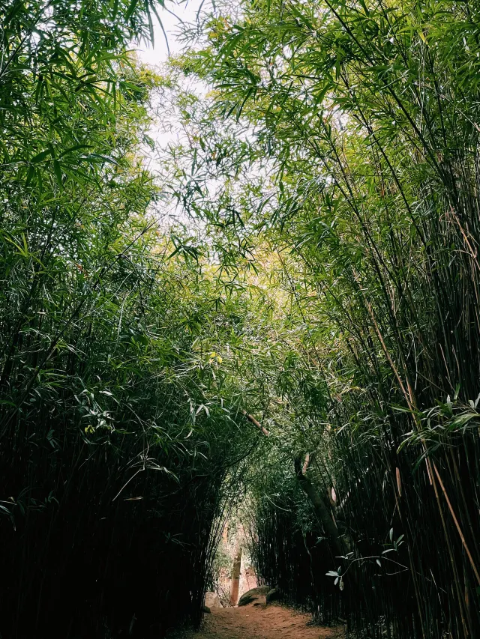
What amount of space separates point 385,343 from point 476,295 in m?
0.65

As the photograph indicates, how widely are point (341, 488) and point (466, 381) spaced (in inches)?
89.0

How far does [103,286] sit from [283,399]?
2.15 m

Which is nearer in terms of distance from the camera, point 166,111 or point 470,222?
point 470,222

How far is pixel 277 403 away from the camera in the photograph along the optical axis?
4.44 metres

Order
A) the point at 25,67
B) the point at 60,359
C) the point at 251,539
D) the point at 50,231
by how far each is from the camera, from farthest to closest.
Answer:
1. the point at 251,539
2. the point at 60,359
3. the point at 50,231
4. the point at 25,67

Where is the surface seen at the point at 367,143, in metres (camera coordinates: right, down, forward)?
(0.59, -0.81, 2.19)

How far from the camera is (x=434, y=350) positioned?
1911mm

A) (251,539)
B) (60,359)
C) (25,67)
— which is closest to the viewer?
(25,67)

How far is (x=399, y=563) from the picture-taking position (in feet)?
7.72

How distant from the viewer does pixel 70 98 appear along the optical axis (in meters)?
2.03

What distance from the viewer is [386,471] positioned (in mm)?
2430

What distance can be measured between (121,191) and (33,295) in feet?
3.01

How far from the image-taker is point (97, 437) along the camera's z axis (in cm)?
282

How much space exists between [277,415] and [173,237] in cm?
252

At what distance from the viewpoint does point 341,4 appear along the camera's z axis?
1.70m

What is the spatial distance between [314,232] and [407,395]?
0.90m

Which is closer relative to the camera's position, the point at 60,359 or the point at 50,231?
the point at 50,231

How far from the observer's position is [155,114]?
3471 millimetres

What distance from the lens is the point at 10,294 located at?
2.11 meters

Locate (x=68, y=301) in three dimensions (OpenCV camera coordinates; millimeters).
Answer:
(-906, -95, 2510)

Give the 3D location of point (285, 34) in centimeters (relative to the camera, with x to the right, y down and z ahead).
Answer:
(18, -113, 187)

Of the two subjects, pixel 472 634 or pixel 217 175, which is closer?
pixel 472 634
